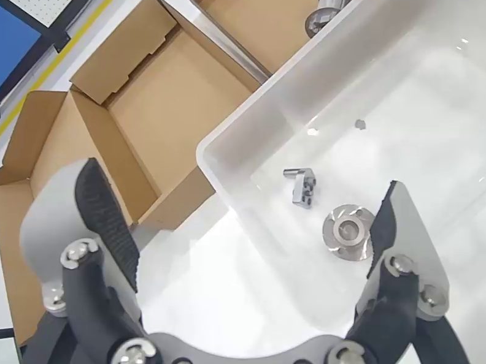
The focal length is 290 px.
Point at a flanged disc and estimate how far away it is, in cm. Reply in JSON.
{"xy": [346, 231], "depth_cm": 28.8}
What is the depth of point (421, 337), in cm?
7.7
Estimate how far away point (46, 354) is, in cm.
7.6
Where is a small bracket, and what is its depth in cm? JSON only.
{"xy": [302, 187], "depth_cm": 31.2}
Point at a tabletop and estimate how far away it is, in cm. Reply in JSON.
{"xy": [208, 273], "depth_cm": 35.7}
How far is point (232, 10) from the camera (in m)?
0.463
